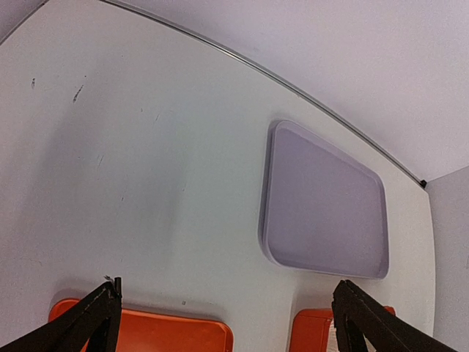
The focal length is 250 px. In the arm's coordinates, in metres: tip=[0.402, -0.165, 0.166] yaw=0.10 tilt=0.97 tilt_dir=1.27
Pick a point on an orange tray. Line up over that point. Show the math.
Orange tray: at (143, 331)
Spot straight below the gripper: (146, 283)
Error right in the image ≈ -0.002 m
Error up in the image ≈ -0.049 m
Image right, in the arm's axes = (cos(yaw), sin(yaw)) = (cos(0.10), sin(0.10)) = (0.995, 0.100)
Image up, in the arm's axes = (-sin(yaw), cos(yaw)) = (-0.100, 0.995)
Move = error right · image right + error up · image up = -0.002 · (0.995, 0.100) + (-0.049) · (-0.100, 0.995) = (0.003, -0.049) m
Goal = tip + move = (0.402, -0.165) + (0.003, -0.049) = (0.405, -0.214) m
Length of the move = √(0.003² + (-0.049)²) = 0.049 m
Lined up before moving (within 0.02 m)? 0.049 ≥ 0.02, so no
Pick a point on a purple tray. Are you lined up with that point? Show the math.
Purple tray: at (326, 223)
Spot straight below the gripper: (146, 283)
Error right in the image ≈ 0.258 m
Error up in the image ≈ 0.087 m
Image right, in the arm's axes = (cos(yaw), sin(yaw)) = (cos(0.10), sin(0.10)) = (0.995, 0.100)
Image up, in the arm's axes = (-sin(yaw), cos(yaw)) = (-0.100, 0.995)
Move = error right · image right + error up · image up = 0.258 · (0.995, 0.100) + 0.087 · (-0.100, 0.995) = (0.248, 0.112) m
Goal = tip + move = (0.402, -0.165) + (0.248, 0.112) = (0.650, -0.053) m
Length of the move = √(0.248² + 0.112²) = 0.272 m
Lined up (within 0.02 m)? 0.272 ≥ 0.02, so no
